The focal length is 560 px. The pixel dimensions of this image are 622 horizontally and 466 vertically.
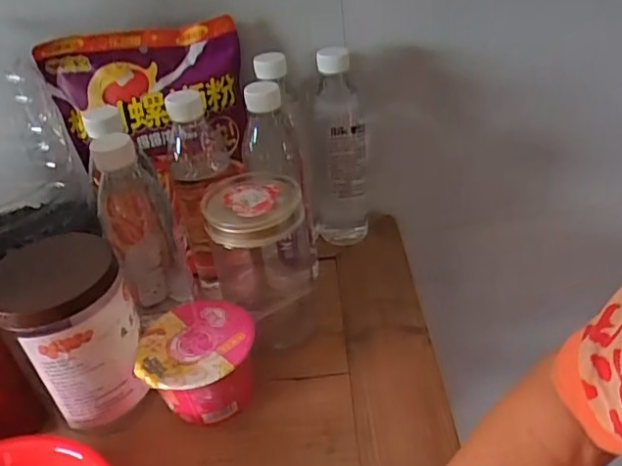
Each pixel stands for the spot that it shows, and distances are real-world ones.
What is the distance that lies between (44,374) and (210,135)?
271mm

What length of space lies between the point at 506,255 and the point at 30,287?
0.649 meters

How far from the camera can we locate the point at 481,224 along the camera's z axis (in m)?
0.796

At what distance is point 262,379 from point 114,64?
337 mm

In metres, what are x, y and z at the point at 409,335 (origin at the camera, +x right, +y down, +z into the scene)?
(0.097, 0.100, 0.547)

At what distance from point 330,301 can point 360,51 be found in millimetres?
257

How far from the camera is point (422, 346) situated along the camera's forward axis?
539 millimetres

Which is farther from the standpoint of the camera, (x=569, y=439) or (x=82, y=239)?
(x=82, y=239)

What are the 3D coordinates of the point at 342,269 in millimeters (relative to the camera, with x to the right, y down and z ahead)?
(35, 40, 614)

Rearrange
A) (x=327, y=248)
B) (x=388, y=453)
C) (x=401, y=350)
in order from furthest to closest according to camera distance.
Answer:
1. (x=327, y=248)
2. (x=401, y=350)
3. (x=388, y=453)

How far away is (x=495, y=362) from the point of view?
3.183 feet

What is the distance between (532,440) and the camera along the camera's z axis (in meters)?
0.316

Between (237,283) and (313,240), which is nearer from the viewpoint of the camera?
(237,283)

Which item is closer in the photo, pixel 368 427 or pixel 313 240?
pixel 368 427

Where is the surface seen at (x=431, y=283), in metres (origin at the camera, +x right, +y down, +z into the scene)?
(0.182, 0.076, 0.841)

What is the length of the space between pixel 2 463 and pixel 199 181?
0.282 m

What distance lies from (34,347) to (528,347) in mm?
811

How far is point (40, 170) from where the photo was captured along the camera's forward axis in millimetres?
640

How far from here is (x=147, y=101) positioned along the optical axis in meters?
0.564

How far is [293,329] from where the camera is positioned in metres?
0.557

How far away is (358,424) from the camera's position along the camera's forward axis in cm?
47.6

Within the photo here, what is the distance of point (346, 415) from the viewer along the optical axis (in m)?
0.482

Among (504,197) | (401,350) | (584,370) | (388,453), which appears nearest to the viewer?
(584,370)
